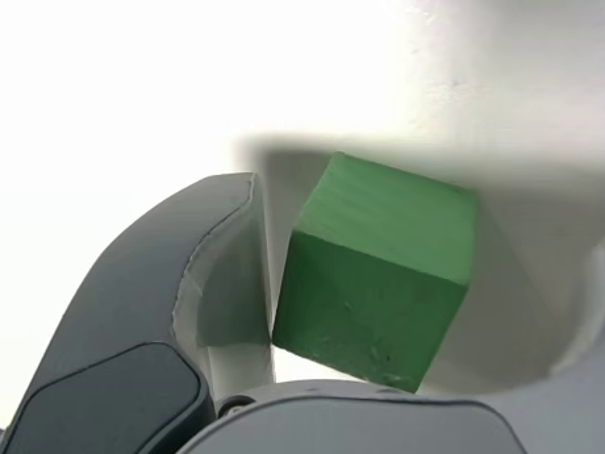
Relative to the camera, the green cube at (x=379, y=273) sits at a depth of 11 centimeters.
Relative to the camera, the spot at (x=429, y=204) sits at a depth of 13 centimeters.
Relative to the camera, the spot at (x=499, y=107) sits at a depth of 12 centimeters.
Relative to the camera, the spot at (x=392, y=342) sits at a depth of 12 centimeters.
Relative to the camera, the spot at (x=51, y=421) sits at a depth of 6 centimeters.
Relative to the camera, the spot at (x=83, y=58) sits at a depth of 15 centimeters.
